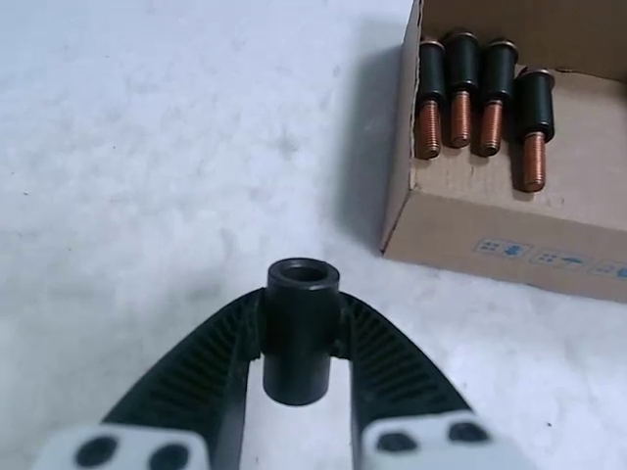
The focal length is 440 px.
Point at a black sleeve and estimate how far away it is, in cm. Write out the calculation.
Location: (302, 295)
Endpoints: (303, 258), (303, 404)
Span in the image = 404 - 258 = 146 px
Real span ≈ 4.1 cm
Depth = focal length · real span / span in the image = 440 · 4.1 / 146 = 12.4 cm
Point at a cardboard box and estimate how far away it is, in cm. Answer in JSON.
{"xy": [470, 235], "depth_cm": 16.3}
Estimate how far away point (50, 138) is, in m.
0.222
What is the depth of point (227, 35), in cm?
26.6
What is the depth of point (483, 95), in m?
0.219
